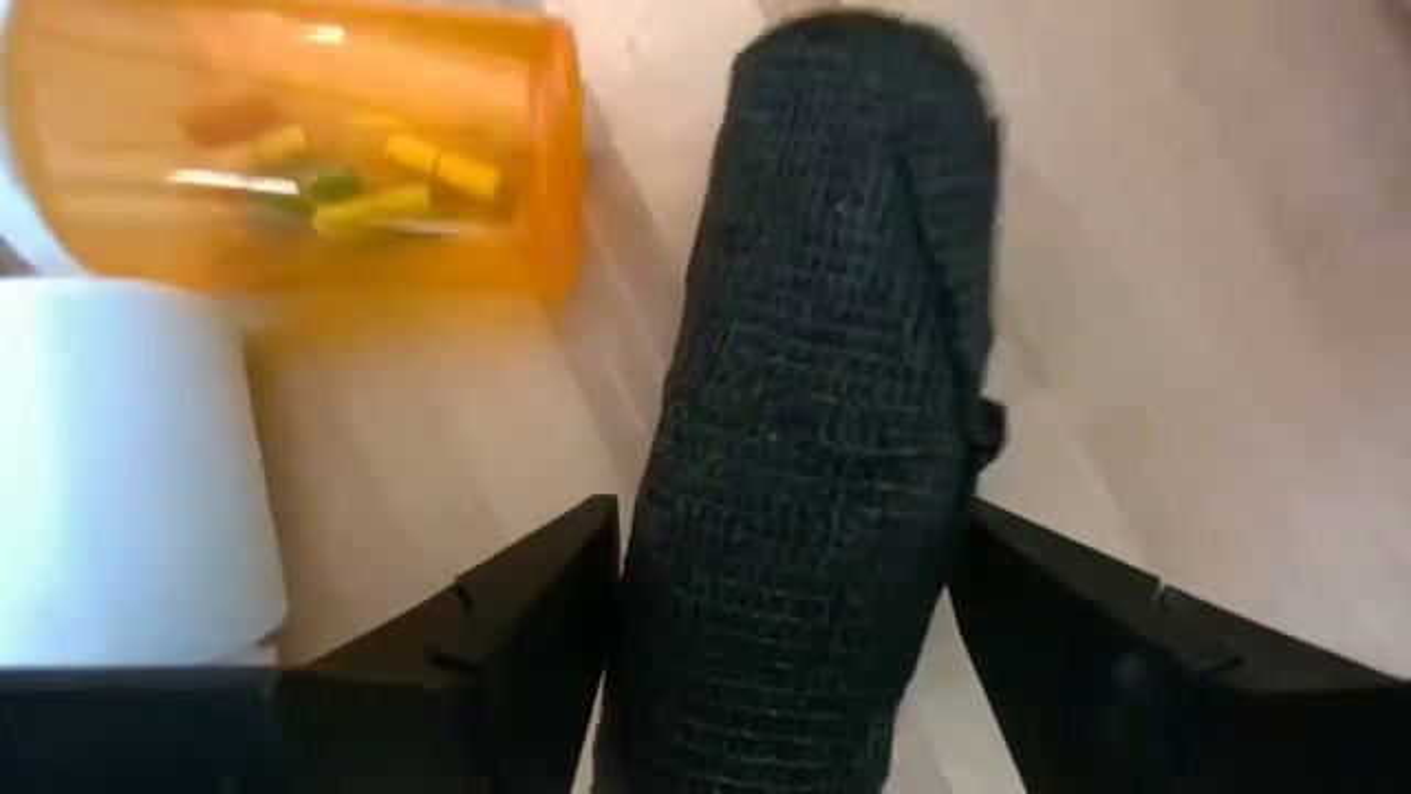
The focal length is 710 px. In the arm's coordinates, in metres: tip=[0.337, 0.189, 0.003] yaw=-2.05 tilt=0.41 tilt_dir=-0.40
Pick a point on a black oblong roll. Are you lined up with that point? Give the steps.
Black oblong roll: at (805, 442)
Going straight down, the gripper lands at: (778, 520)
Offset right in the image: about 0.002 m
Offset up in the image: about 0.012 m
Image right, in the arm's axes = (cos(yaw), sin(yaw)) = (cos(-2.05), sin(-2.05)) = (-0.461, -0.887)
Image up, in the arm's axes = (-sin(yaw), cos(yaw)) = (0.887, -0.461)
Move = offset right * image right + offset up * image up = 0.002 * (-0.461, -0.887) + 0.012 * (0.887, -0.461) = (0.010, -0.007) m
New position = tip + move = (0.337, 0.189) + (0.010, -0.007) = (0.347, 0.182) m
Distance to move = sqrt(0.010^2 + (-0.007)^2) = 0.012 m
Lined up (within 0.02 m)? 0.012 < 0.02, so yes
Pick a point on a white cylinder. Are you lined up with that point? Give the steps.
White cylinder: at (122, 477)
Going straight down, the gripper lands at: (778, 520)
Offset right in the image: about -0.084 m
Offset up in the image: about 0.007 m
Image right, in the arm's axes = (cos(yaw), sin(yaw)) = (cos(-2.05), sin(-2.05)) = (-0.461, -0.887)
Image up, in the arm's axes = (-sin(yaw), cos(yaw)) = (0.887, -0.461)
Move = offset right * image right + offset up * image up = -0.084 * (-0.461, -0.887) + 0.007 * (0.887, -0.461) = (0.045, 0.071) m
New position = tip + move = (0.337, 0.189) + (0.045, 0.071) = (0.382, 0.260) m
Distance to move = sqrt(0.045^2 + 0.071^2) = 0.084 m
Lined up (within 0.02 m)? 0.084 >= 0.02, so no
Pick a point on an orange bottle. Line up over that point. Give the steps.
Orange bottle: at (289, 144)
Going straight down, the gripper lands at: (778, 520)
Offset right in the image: about -0.066 m
Offset up in the image: about 0.050 m
Image right, in the arm's axes = (cos(yaw), sin(yaw)) = (cos(-2.05), sin(-2.05)) = (-0.461, -0.887)
Image up, in the arm's axes = (-sin(yaw), cos(yaw)) = (0.887, -0.461)
Move = offset right * image right + offset up * image up = -0.066 * (-0.461, -0.887) + 0.050 * (0.887, -0.461) = (0.075, 0.035) m
New position = tip + move = (0.337, 0.189) + (0.075, 0.035) = (0.412, 0.224) m
Distance to move = sqrt(0.075^2 + 0.035^2) = 0.083 m
Lined up already (within 0.02 m)? 0.083 >= 0.02, so no
